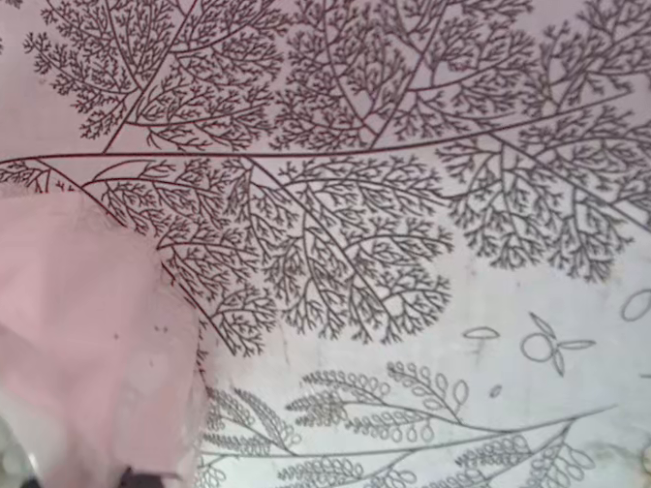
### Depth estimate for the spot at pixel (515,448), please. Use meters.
approx. 0.171 m

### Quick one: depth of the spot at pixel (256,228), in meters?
approx. 0.160 m

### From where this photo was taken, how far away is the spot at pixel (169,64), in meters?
approx. 0.152 m

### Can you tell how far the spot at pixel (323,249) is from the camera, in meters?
approx. 0.162 m

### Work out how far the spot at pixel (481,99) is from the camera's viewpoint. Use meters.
approx. 0.159 m

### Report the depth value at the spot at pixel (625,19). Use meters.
approx. 0.158 m

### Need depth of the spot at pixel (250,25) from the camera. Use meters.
approx. 0.152 m

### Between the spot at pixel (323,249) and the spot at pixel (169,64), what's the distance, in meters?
approx. 0.054 m

